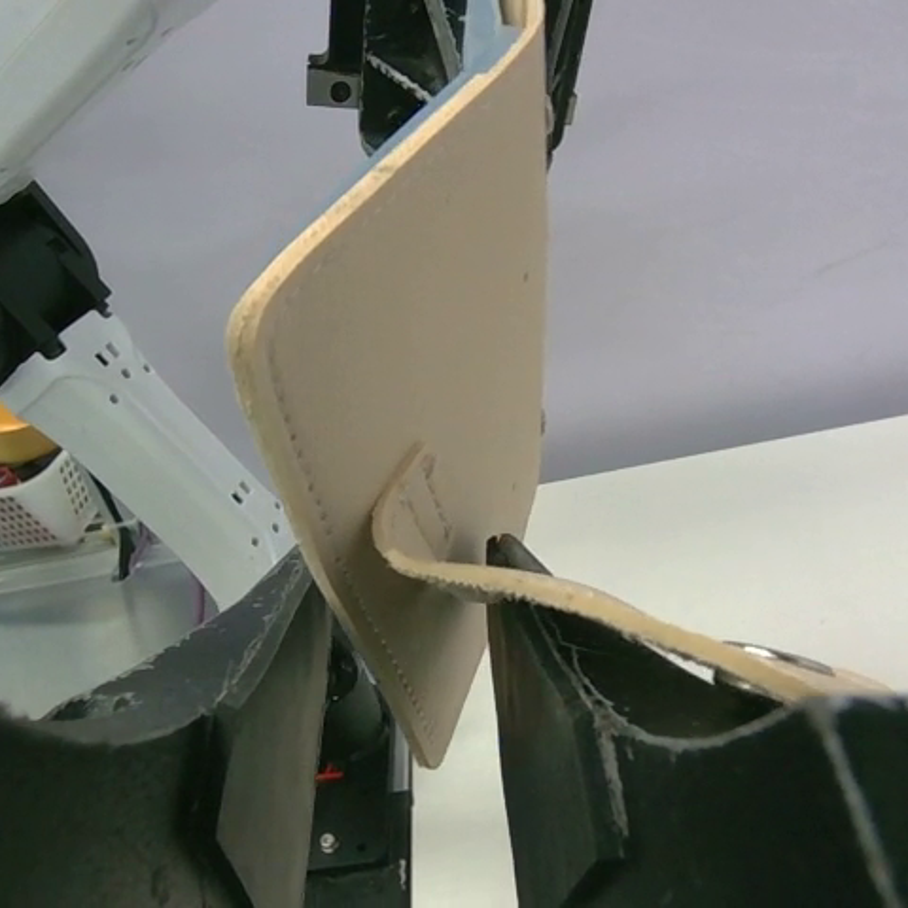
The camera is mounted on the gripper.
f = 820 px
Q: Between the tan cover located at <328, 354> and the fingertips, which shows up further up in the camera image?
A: The tan cover located at <328, 354>
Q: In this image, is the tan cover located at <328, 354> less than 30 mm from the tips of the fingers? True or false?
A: False
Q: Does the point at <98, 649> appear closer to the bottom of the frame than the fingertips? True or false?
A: True
